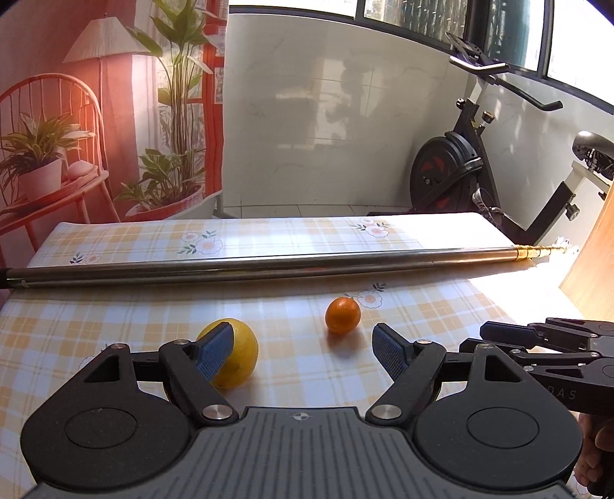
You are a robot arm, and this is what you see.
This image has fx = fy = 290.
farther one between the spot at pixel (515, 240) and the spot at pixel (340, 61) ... the spot at pixel (340, 61)
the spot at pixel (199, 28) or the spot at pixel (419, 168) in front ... the spot at pixel (199, 28)
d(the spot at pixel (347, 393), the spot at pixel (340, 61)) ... 135.8 centimeters
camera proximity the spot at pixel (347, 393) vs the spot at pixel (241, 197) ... the spot at pixel (347, 393)
